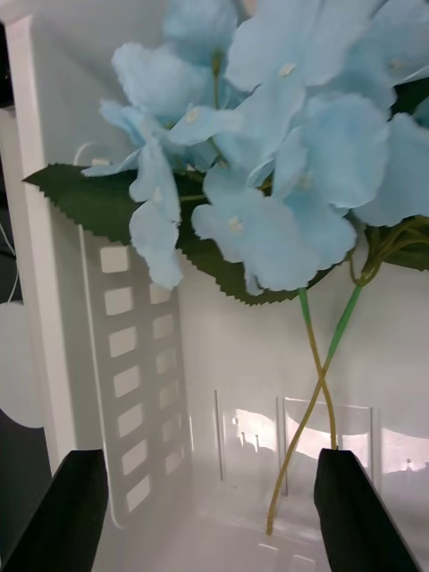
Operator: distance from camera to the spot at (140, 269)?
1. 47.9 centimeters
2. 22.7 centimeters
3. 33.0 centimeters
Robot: 2
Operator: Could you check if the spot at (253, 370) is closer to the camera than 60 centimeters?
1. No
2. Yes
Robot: 2
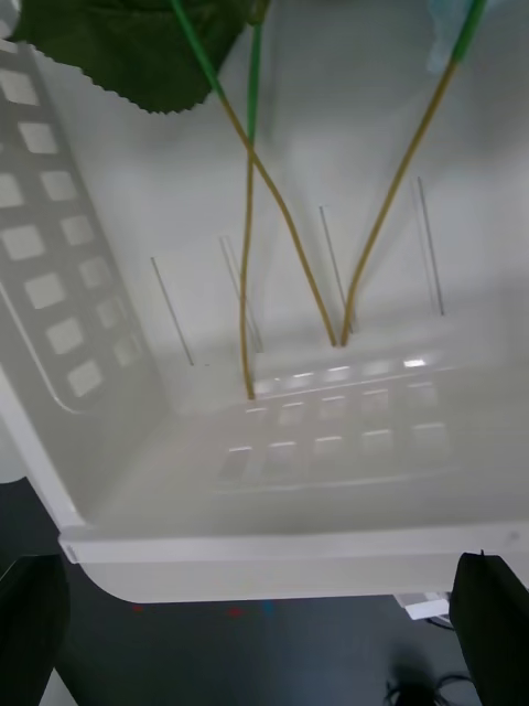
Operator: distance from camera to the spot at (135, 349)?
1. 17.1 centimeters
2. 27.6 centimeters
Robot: 2
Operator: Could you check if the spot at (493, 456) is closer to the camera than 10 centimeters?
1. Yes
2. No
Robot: 2
